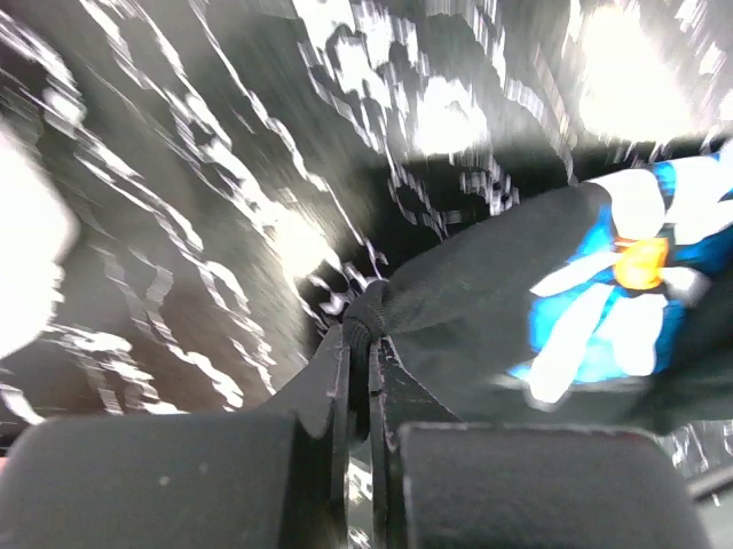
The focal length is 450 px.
<question>Please give distance of the surface at (69, 20) from the surface at (219, 251).</question>
<answer>Just about 156 mm.</answer>
<question>How do the surface at (29, 268) and the surface at (78, 391) compare, which is closer to the camera?</question>
<answer>That's the surface at (29, 268).</answer>
<question>Say the depth of the surface at (48, 34).</question>
<answer>255 mm from the camera.</answer>
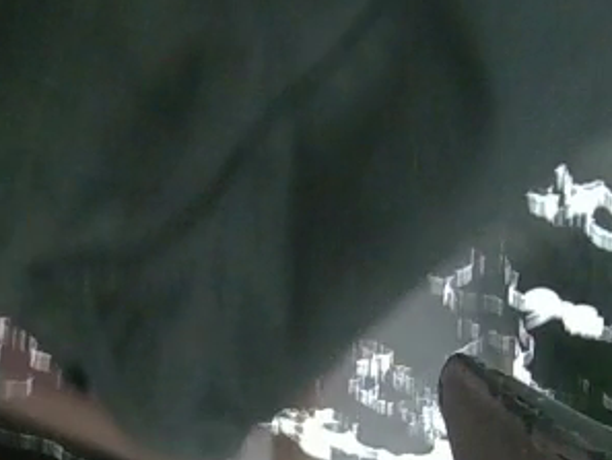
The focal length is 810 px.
<question>Please give distance of the surface at (149, 21) from the surface at (244, 102).</question>
<answer>Just about 27 mm.</answer>
<question>How do the surface at (419, 211) and the surface at (530, 225) compare, which is closer to the camera?</question>
<answer>That's the surface at (419, 211).</answer>
<question>Say the depth of the surface at (606, 133).</question>
<answer>190 mm from the camera.</answer>
